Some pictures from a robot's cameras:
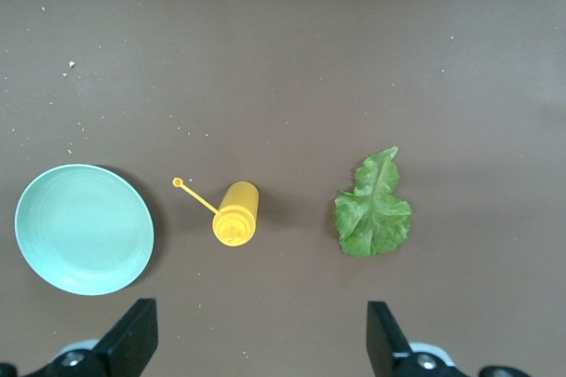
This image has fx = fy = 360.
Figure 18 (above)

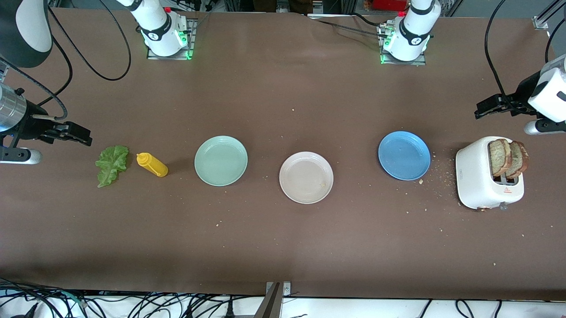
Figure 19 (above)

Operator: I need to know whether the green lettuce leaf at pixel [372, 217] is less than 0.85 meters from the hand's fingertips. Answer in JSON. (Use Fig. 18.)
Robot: {"answer": true}
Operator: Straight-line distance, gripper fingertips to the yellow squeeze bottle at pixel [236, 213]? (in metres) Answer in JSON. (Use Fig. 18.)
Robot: {"answer_m": 0.230}
